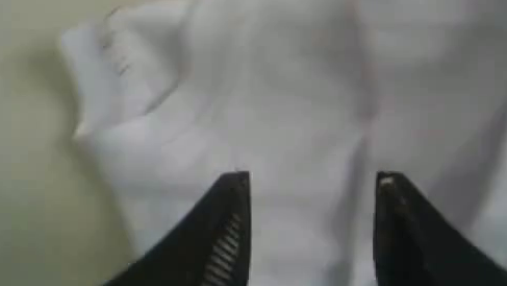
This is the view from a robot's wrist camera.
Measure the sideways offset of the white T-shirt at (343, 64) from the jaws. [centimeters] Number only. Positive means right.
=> +1.1
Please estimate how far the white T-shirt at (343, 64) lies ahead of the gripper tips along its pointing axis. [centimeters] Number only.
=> 8.8
